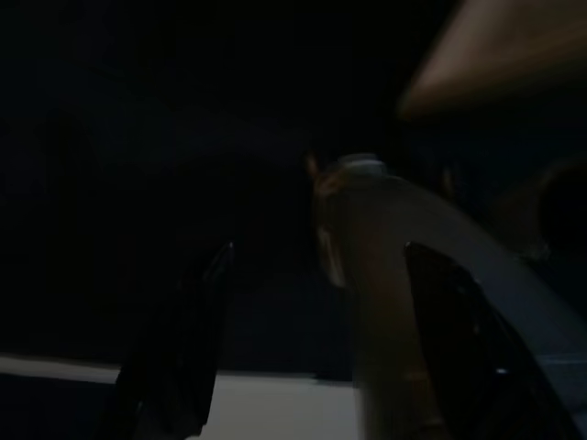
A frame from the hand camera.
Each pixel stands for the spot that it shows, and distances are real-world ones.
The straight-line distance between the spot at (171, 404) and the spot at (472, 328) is 6.2 cm.
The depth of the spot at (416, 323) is 9.9 cm.
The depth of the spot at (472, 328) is 7.7 cm.
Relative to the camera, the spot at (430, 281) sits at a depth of 9.5 cm.
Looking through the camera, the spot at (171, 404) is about 7.1 cm away.
